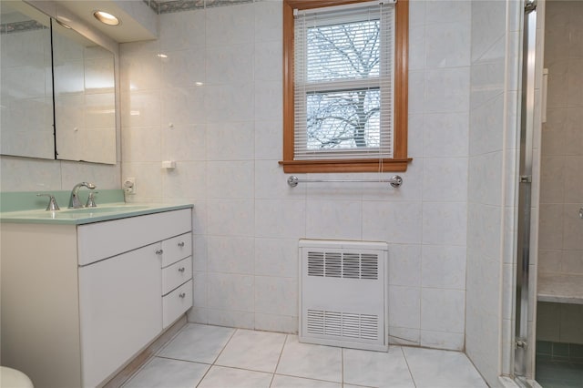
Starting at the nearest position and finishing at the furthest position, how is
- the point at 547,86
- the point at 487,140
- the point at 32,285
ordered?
the point at 32,285 < the point at 487,140 < the point at 547,86

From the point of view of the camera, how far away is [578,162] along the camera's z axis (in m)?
1.59

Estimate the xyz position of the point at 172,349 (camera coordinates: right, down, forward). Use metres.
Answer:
(-0.74, 0.97, 1.61)

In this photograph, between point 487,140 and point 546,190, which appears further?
point 546,190

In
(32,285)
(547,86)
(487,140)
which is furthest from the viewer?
(547,86)

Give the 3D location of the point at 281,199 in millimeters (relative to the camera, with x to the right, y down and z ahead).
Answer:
(-65, 40, 1763)

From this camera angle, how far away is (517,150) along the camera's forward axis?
1188mm

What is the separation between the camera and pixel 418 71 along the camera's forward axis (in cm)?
158

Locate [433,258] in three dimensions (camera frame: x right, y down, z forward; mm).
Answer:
(883, 400, 1607)

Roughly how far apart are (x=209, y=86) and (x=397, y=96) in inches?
50.0

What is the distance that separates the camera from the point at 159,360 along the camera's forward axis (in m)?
1.51

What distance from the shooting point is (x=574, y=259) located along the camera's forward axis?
161cm

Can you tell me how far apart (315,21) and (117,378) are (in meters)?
2.35

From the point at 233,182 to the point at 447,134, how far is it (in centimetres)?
141

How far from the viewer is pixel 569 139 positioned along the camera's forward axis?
5.23 feet

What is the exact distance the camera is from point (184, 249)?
5.80 ft

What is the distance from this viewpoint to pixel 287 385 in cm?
130

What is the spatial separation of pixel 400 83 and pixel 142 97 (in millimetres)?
1816

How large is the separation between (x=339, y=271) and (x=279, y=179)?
2.35ft

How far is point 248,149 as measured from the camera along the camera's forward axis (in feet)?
5.88

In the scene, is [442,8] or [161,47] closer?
[442,8]

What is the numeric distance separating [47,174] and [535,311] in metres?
2.62

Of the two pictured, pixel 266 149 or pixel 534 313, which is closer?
pixel 534 313
